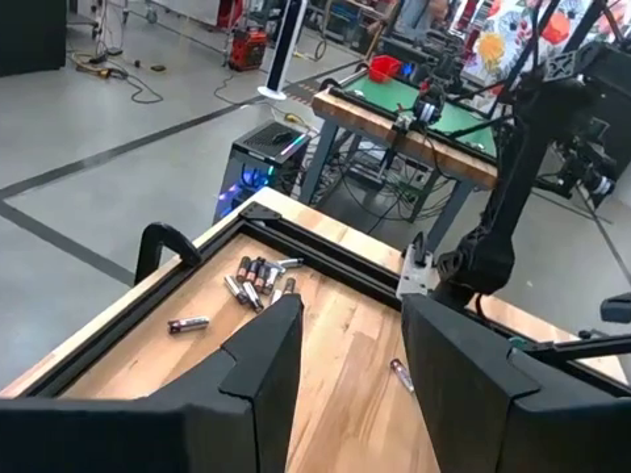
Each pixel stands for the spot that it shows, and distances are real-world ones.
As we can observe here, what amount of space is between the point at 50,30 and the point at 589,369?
3.650 metres

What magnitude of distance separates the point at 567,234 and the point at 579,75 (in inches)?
144.23

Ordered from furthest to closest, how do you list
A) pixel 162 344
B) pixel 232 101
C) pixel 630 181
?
pixel 630 181
pixel 232 101
pixel 162 344

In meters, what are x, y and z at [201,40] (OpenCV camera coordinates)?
(-1.349, -2.334, 5.063)

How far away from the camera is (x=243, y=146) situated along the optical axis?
1.818 metres

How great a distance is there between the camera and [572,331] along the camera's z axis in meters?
2.417

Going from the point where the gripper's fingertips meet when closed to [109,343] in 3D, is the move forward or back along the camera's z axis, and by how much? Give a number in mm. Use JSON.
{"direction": "forward", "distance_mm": 359}

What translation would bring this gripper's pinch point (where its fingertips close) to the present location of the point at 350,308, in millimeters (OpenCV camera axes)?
(43, 92, 555)

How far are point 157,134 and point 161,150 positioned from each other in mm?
228

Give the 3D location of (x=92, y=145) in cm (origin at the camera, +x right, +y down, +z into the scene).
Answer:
(-129.0, -52.9, 246.7)

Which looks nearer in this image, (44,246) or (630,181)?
(44,246)

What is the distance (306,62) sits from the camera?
5380 millimetres

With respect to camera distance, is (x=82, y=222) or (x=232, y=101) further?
(x=232, y=101)

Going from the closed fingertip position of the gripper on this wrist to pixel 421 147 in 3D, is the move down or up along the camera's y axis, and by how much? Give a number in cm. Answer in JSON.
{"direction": "up", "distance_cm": 35.0}

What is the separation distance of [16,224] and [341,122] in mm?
1405

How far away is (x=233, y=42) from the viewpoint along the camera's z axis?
4466 mm

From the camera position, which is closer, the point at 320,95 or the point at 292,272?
the point at 292,272

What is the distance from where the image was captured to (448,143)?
1634mm

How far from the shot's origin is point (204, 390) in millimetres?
59

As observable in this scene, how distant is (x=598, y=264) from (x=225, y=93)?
348.5 cm

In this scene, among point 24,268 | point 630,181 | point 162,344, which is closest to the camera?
point 162,344

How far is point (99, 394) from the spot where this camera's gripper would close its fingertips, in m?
0.412

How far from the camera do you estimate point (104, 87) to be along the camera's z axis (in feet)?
10.382

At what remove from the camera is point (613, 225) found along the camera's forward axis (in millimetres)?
4293

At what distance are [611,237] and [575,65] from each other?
4.265m

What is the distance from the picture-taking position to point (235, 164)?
1.863m

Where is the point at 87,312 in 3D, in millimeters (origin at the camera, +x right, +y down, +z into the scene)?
(-824, 273, 1535)
